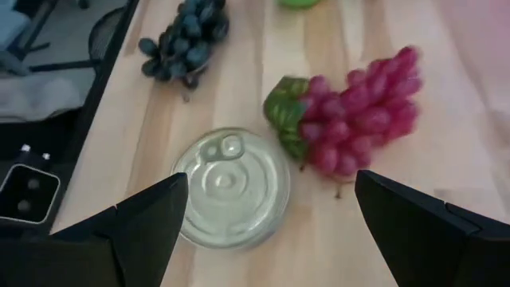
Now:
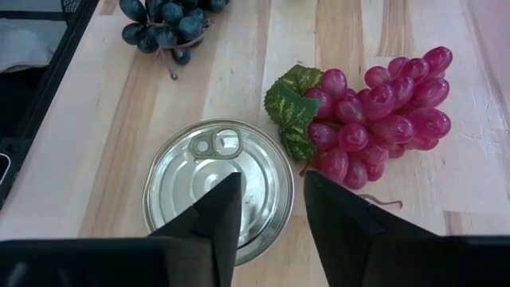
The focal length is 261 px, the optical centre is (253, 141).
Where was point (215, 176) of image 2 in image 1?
[223, 175]
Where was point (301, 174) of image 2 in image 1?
[302, 168]
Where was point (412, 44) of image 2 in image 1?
[392, 47]
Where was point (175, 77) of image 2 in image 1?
[187, 99]
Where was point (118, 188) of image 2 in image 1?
hidden
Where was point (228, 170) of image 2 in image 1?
[233, 168]
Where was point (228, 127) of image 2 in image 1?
[231, 134]
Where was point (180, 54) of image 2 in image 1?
[189, 81]
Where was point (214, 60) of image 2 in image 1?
[219, 82]
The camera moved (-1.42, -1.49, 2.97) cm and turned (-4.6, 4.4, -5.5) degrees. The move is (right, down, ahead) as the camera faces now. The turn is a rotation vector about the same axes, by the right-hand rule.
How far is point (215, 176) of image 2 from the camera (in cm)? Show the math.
Match in image 1: (223, 175)
Lens distortion: small
Corrected for the turn = (223, 175) rotated by (4.6, -4.4, 5.5) degrees = (201, 150)
Shift in y = 150 - 176 = -26 px
Pixels from centre = 150 - 141 = 9 px
Depth = (focal length * move down - pixels from centre * move ahead) / shift = (261 * (-1.49) - 9 * 2.97) / (-26) = (-388.89 - 26.73) / (-26) = -415.62 / (-26) = 16.0 cm
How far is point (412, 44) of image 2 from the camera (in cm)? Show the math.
Match in image 1: (392, 47)
Lens distortion: small
Corrected for the turn = (392, 47) rotated by (4.6, -4.4, 5.5) degrees = (380, 40)
Shift in x = 380 - 412 = -32 px
Pixels from centre = 380 - 253 = 127 px
Depth = (focal length * move right - pixels from centre * move ahead) / shift = (261 * (-1.42) - 127 * 2.97) / (-32) = (-370.62 - 377.19) / (-32) = -747.81 / (-32) = 23.4 cm
